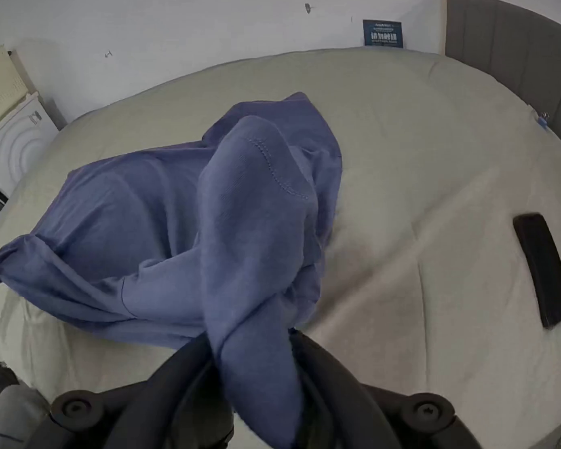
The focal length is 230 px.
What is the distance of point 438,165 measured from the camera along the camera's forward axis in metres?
0.26

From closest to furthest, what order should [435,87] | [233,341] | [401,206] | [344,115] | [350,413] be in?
[350,413] < [233,341] < [401,206] < [344,115] < [435,87]

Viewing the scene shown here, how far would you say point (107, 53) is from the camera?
27.90 inches

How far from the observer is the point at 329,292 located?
7.93 inches

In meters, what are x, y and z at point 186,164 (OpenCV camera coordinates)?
(-0.123, -0.079, 0.278)

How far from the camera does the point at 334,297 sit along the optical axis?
198 mm

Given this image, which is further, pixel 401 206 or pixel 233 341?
pixel 401 206

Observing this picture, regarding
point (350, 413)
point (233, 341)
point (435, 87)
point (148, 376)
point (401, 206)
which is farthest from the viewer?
point (435, 87)

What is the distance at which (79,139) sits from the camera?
62.3 centimetres

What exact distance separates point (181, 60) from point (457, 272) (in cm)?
118.6

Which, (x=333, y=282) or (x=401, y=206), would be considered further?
(x=401, y=206)

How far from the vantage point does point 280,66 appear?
616 millimetres

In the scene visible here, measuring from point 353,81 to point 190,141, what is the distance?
0.39 meters

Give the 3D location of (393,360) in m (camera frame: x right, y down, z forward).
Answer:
(0.097, 0.112, 0.157)

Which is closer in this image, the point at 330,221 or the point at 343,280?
the point at 343,280

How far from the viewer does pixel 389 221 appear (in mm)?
232

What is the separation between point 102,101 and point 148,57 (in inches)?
17.34

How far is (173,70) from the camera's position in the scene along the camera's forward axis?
0.84 metres

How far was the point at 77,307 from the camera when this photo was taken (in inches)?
6.69

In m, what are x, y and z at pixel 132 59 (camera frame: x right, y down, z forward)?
(-0.699, -0.812, 0.767)

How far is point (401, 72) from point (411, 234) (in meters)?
0.51

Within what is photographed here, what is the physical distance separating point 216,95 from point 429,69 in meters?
0.61

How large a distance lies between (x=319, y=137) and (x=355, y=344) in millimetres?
252
